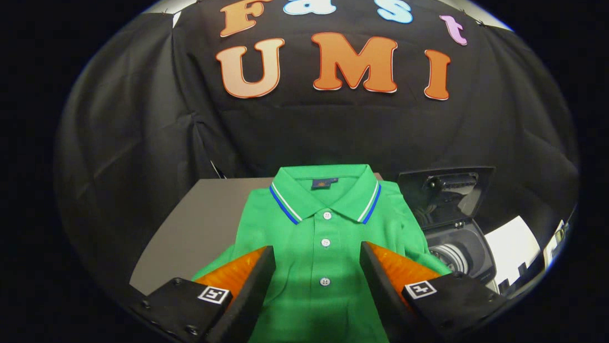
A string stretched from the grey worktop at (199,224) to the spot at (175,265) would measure 12.4 centimetres.
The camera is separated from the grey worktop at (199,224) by 33.0 centimetres.
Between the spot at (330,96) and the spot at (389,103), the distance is 28.4 centimetres.
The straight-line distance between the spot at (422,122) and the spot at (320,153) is 57.8 centimetres.
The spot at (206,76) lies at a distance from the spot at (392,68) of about 90.8 centimetres.
